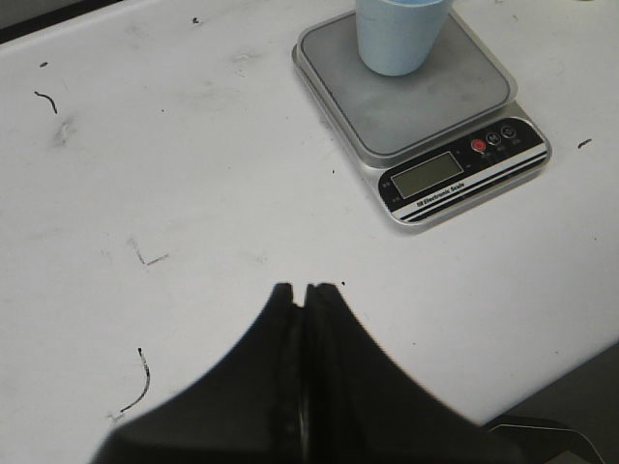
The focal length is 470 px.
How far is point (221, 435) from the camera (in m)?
0.06
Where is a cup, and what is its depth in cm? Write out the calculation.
Position in the image: (398, 31)
Endpoints: (358, 38), (435, 38)
Apparent size = 435 - 358 = 77 px
Real size: about 5.8 cm
Depth = focal length * real size / apparent size = 470 * 5.8 / 77 = 35.4 cm
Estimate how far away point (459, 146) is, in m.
0.38
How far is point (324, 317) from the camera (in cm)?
10.2
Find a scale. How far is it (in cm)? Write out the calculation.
Position in the image: (439, 139)
Endpoints: (346, 148), (494, 57)
Apparent size = sqrt((494 - 346)^2 + (148 - 57)^2) = 174 px
Real size: about 14.8 cm
Depth = focal length * real size / apparent size = 470 * 14.8 / 174 = 40.0 cm
